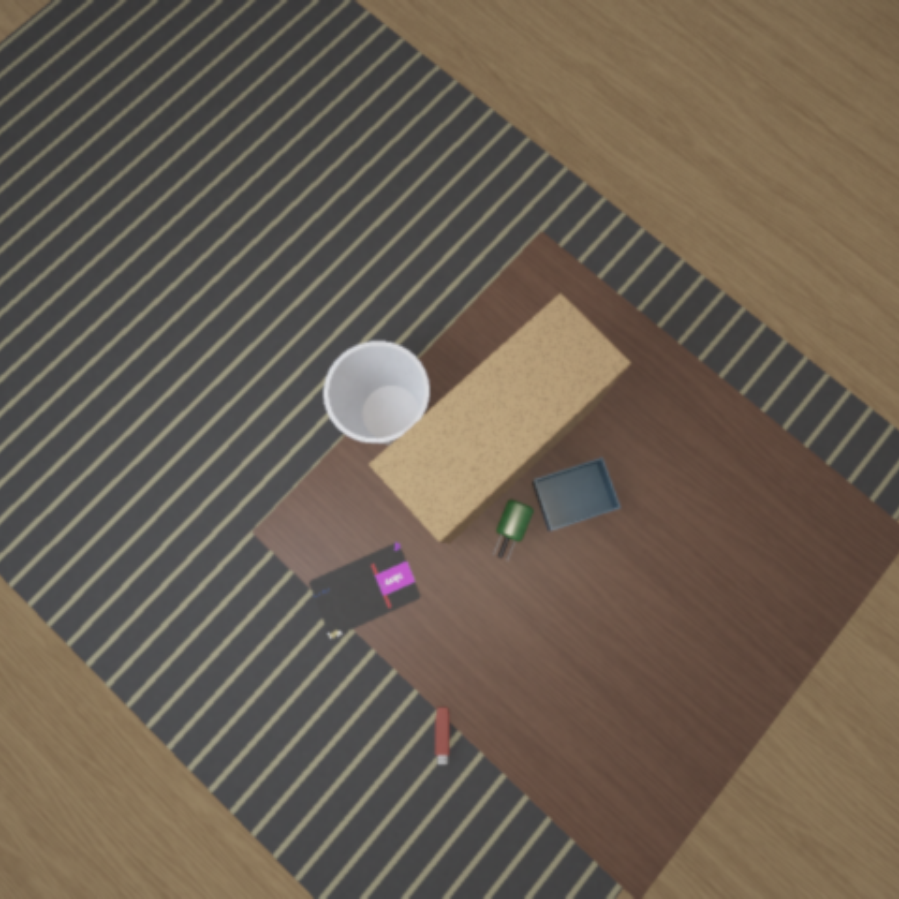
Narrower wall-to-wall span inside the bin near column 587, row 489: 0.044 metres
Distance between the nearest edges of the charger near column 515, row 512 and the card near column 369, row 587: 0.074 metres
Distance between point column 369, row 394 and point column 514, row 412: 0.185 metres
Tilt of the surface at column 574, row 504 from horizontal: 0 deg
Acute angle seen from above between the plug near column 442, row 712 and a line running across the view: 90 deg
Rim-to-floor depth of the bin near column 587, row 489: 0.022 metres
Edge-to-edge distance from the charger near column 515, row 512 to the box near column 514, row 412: 0.008 metres
